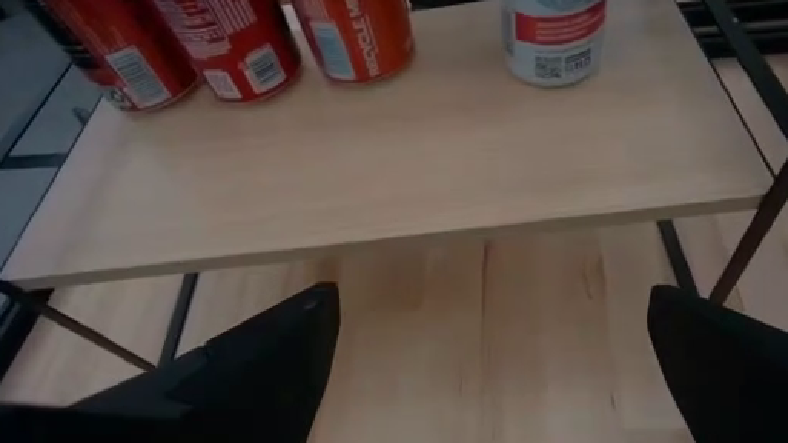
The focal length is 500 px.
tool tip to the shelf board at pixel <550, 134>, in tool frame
Right by 4.2 centimeters / up by 0.8 centimeters / forward by 17.5 centimeters.

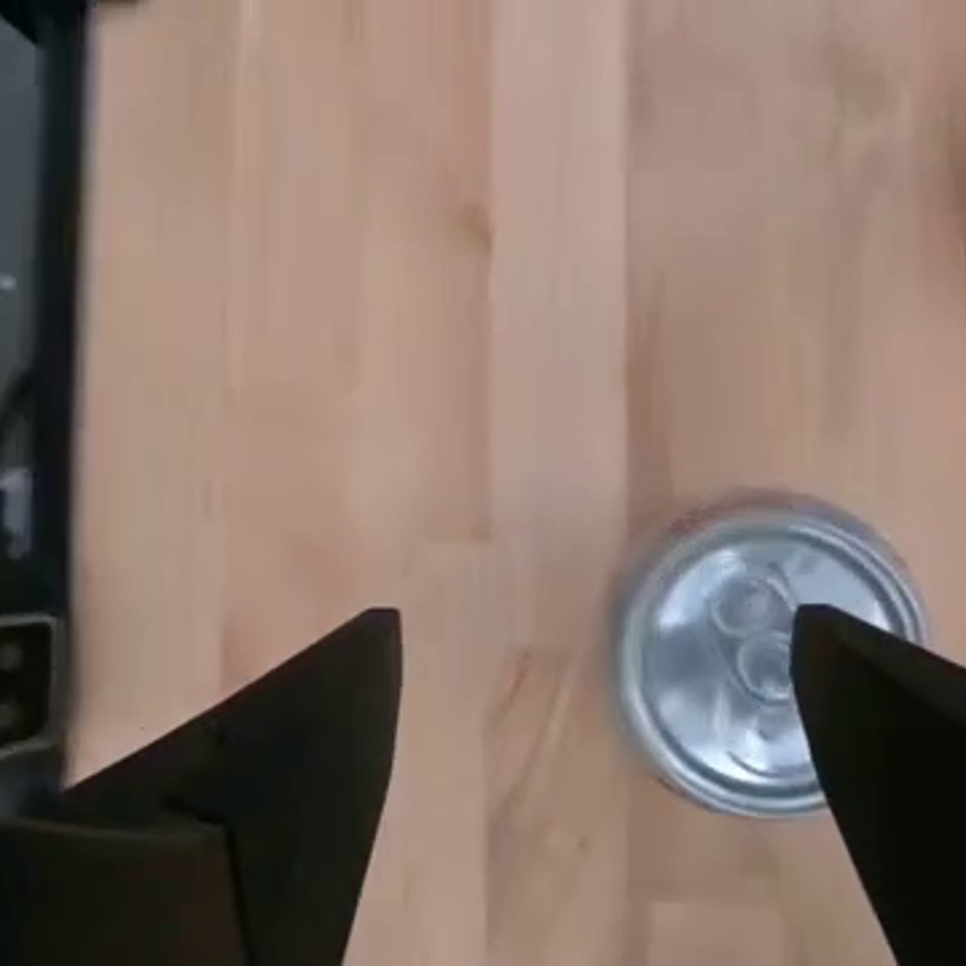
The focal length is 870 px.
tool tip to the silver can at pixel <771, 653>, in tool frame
Right by 3.3 centimeters / down by 2.5 centimeters / forward by 3.8 centimeters.

